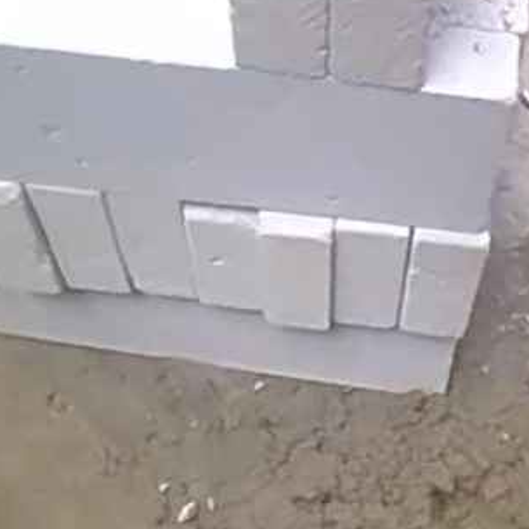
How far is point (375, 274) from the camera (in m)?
1.062
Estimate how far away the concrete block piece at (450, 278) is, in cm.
103.4
